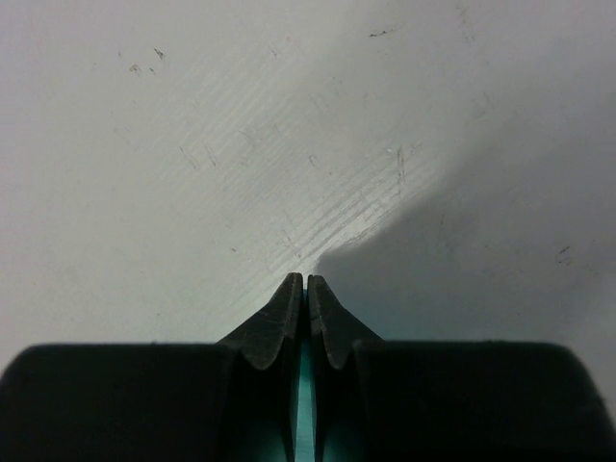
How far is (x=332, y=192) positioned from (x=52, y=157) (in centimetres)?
16.3

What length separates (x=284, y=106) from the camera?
0.157 meters

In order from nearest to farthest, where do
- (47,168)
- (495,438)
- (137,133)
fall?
1. (495,438)
2. (137,133)
3. (47,168)

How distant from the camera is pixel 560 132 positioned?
0.406 feet

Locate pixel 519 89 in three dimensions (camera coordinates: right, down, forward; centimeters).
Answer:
(7.2, -4.7, 12.7)

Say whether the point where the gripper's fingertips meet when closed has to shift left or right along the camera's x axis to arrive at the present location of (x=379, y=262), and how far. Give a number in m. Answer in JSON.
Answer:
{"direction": "right", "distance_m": 0.032}

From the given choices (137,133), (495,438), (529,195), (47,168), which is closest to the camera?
(495,438)

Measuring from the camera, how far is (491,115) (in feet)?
0.428

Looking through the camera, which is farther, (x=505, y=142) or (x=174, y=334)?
(x=174, y=334)

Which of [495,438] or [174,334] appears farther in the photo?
[174,334]

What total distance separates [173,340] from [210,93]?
4.78 inches

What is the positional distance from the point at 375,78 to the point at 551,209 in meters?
0.078

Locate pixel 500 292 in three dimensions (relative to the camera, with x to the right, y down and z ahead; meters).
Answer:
(0.070, 0.022, 0.135)

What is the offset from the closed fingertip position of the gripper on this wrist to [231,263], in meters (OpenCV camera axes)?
(-0.031, -0.003, 0.025)

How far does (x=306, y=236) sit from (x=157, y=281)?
0.085 m

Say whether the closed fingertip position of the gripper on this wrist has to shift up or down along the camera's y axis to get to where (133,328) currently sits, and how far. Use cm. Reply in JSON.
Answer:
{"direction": "down", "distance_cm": 3.4}

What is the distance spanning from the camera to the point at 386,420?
0.095 ft

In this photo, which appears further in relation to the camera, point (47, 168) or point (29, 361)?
point (47, 168)

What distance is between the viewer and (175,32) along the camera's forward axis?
17.2 centimetres

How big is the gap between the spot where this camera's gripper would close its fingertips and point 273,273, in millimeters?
21

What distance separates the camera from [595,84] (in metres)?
0.119

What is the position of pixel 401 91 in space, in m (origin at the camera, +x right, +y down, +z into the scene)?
(0.036, -0.051, 0.140)

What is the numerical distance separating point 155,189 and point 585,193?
17.7 centimetres

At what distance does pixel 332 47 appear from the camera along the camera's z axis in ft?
0.484

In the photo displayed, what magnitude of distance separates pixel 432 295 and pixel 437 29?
97 millimetres

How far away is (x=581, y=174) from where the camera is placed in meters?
0.123

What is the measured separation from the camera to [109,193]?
7.73 inches
